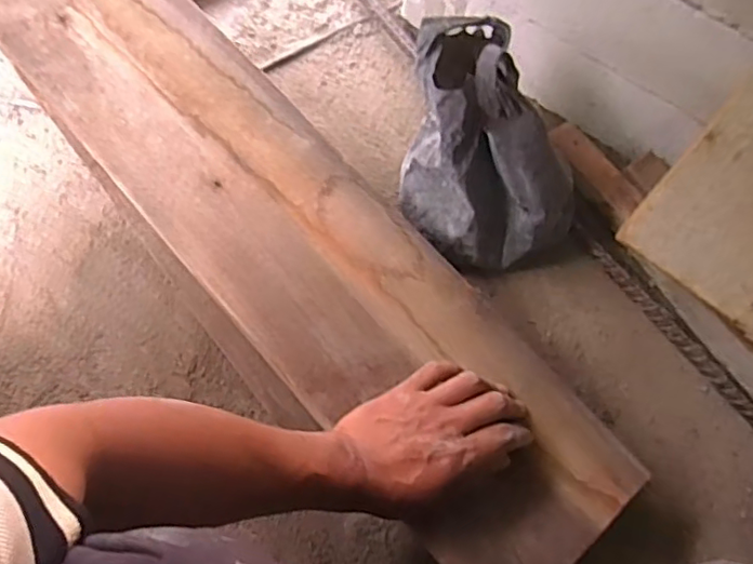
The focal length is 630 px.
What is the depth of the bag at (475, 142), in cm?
60.2
